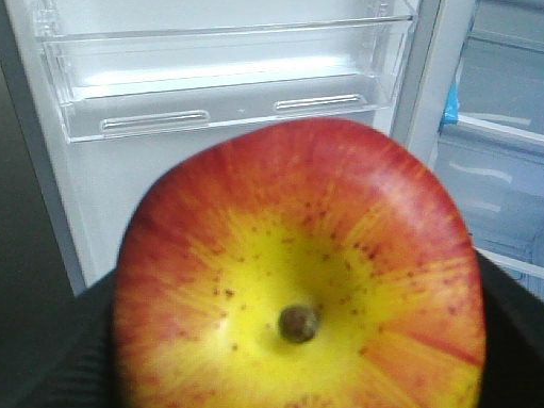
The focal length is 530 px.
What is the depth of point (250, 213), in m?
0.089
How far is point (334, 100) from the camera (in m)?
0.522
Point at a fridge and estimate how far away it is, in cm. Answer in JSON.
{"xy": [247, 46], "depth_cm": 48.3}
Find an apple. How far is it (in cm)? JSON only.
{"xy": [299, 284], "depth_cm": 9.3}
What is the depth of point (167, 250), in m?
0.086
